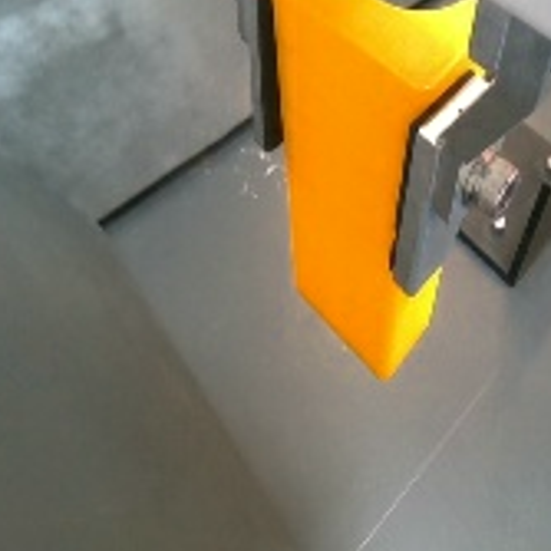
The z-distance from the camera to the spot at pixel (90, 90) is 38.8 centimeters.
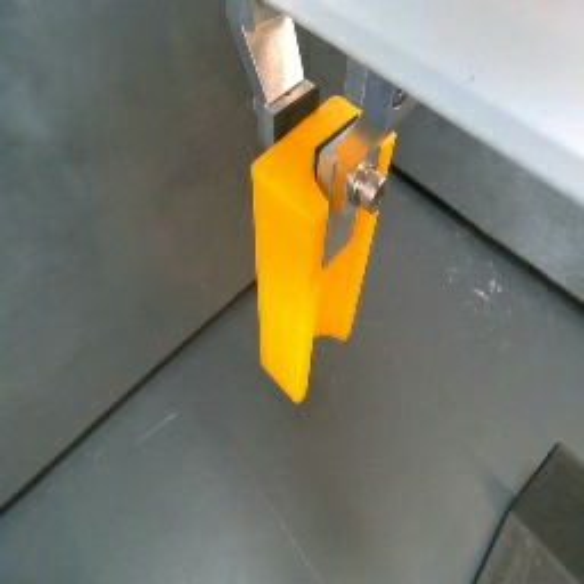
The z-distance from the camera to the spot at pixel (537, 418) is 24.3 centimeters.
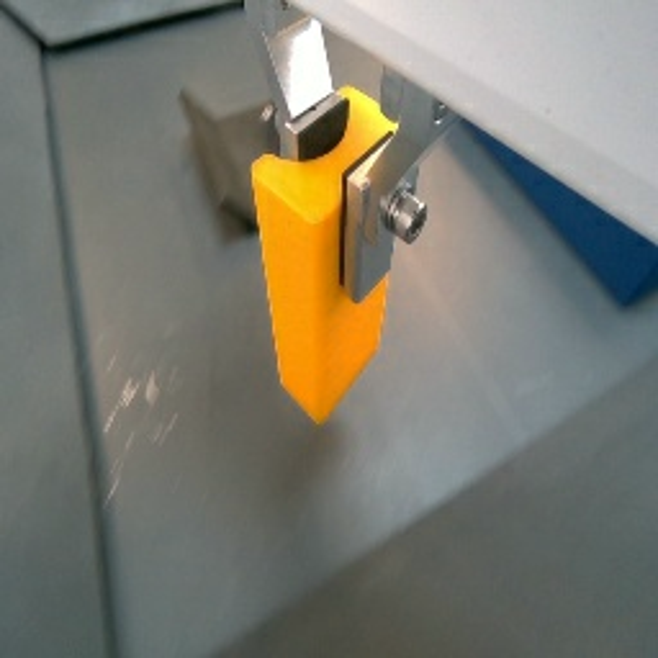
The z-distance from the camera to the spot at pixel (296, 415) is 26.3 centimeters.
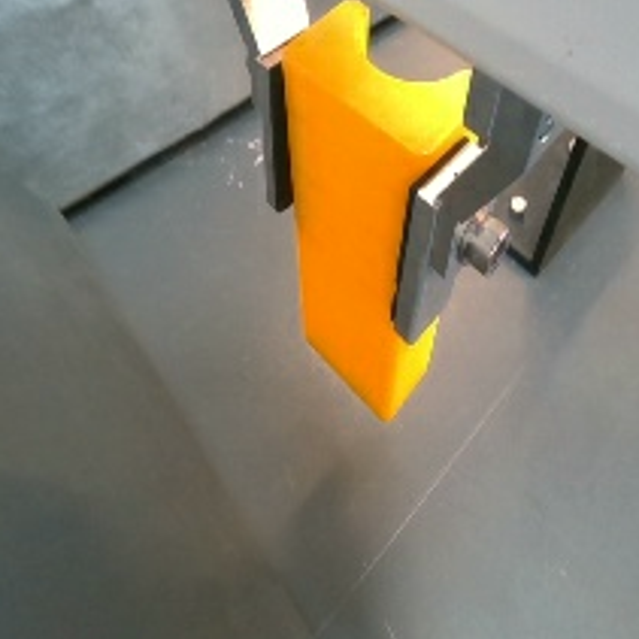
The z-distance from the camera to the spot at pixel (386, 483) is 22.8 centimeters.
